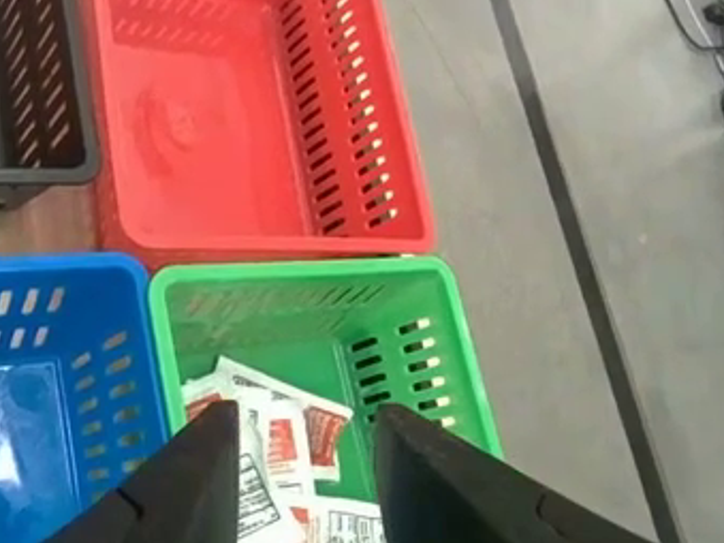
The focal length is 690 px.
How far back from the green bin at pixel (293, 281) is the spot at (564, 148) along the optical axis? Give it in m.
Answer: 1.747 m
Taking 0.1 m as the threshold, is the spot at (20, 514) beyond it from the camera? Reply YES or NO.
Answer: YES
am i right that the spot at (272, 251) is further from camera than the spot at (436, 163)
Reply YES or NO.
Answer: NO
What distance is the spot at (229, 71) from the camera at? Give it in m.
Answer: 0.294 m
